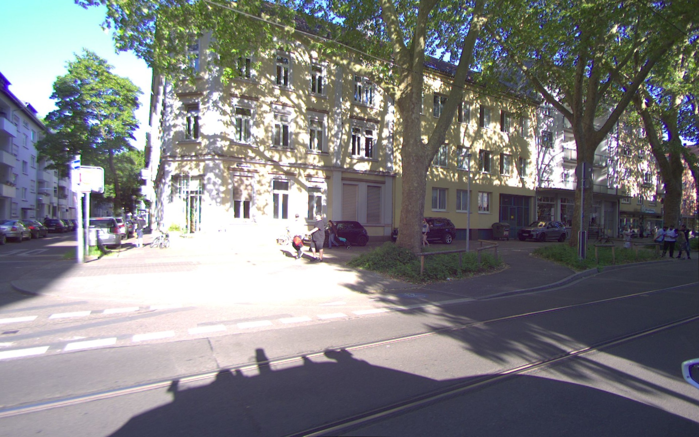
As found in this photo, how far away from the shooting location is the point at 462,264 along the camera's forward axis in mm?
11546

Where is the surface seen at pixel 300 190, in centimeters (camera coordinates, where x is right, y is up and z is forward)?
(-320, 183, 2215)

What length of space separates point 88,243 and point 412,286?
14.9 meters

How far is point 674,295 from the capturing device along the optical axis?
7.80 meters

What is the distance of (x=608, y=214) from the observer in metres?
42.1

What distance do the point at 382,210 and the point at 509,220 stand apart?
47.8ft

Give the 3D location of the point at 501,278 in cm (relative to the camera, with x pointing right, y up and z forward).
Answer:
(409, -150, 984)

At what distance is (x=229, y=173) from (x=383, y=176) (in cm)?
1048

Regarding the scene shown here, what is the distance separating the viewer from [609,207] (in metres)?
42.3

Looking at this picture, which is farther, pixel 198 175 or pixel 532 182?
pixel 532 182

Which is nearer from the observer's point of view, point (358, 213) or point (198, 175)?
point (198, 175)

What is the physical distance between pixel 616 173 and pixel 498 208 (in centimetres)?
2192

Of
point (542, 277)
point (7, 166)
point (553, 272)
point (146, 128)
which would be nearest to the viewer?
point (542, 277)

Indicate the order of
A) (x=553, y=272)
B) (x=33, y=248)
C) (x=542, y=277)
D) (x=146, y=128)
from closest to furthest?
1. (x=542, y=277)
2. (x=553, y=272)
3. (x=33, y=248)
4. (x=146, y=128)

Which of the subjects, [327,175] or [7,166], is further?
[7,166]

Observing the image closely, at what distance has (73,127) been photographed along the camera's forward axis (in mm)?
27695

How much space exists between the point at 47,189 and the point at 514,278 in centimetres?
5847

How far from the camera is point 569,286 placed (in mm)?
9122

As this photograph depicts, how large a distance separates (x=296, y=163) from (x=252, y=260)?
10.5m

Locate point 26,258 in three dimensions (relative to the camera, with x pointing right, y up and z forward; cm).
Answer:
(-1146, -126, 1262)

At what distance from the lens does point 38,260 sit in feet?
38.9

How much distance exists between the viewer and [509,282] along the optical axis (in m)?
9.30

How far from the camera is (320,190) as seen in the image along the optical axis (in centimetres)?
2311
